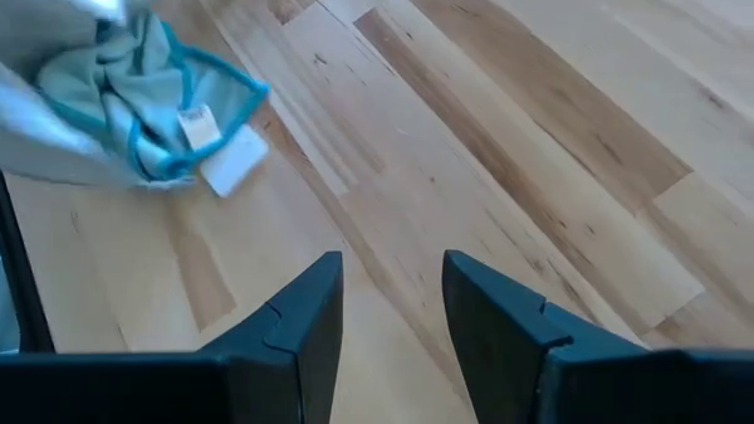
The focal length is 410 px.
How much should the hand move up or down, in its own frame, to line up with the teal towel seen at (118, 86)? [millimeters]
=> 29 mm up
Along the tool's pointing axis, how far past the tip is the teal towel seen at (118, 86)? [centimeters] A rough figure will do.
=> Approximately 22 cm
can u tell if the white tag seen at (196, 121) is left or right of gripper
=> Left
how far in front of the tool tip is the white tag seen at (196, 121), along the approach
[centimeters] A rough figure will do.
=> Approximately 21 cm
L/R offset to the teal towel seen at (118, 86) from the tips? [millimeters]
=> 192 mm left
